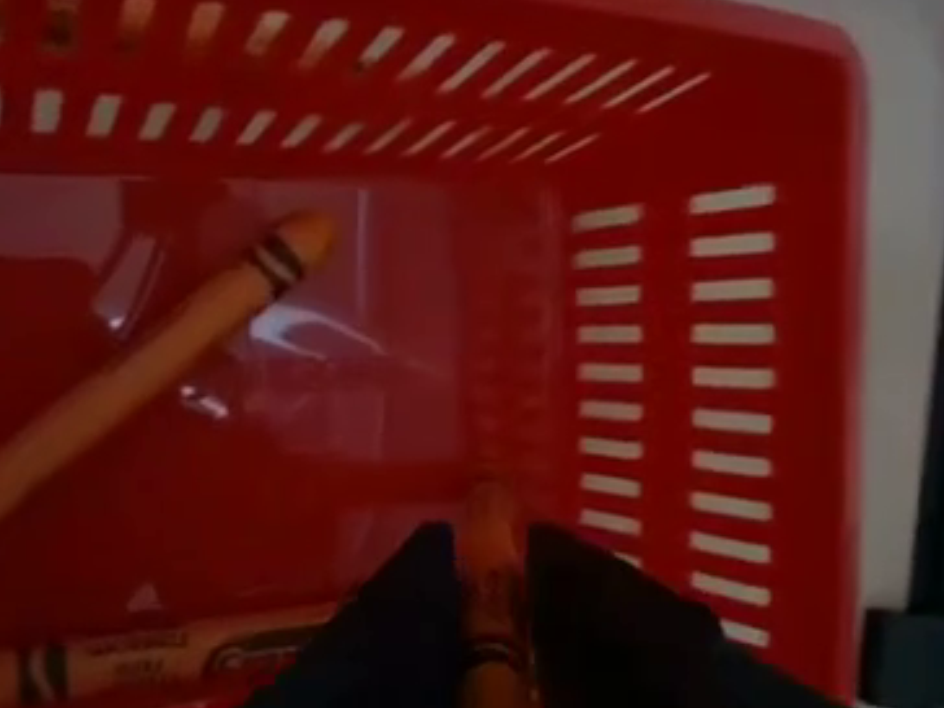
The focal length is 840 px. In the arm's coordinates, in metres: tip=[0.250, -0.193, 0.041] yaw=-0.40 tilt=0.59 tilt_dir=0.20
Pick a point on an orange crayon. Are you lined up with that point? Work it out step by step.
Orange crayon: pixel (491, 574)
Spot straight below the gripper: (356, 512)
Offset right in the image ~ -0.008 m, after correcting for the viewing angle (in raw pixels, the point is right of the landing spot)
Offset up in the image ~ 0.000 m
Image right, in the arm's axes = (cos(yaw), sin(yaw)) = (cos(-0.40), sin(-0.40)) = (0.921, -0.389)
Image up, in the arm's axes = (-sin(yaw), cos(yaw)) = (0.389, 0.921)
Move = offset right * image right + offset up * image up = -0.008 * (0.921, -0.389) + 0.000 * (0.389, 0.921) = (-0.007, 0.003) m
Target = tip + move = (0.250, -0.193) + (-0.007, 0.003) = (0.243, -0.190) m
Distance to move = sqrt((-0.007)**2 + 0.003**2) = 0.008 m
Lined up (within 0.02 m)? 0.008 < 0.02, so yes
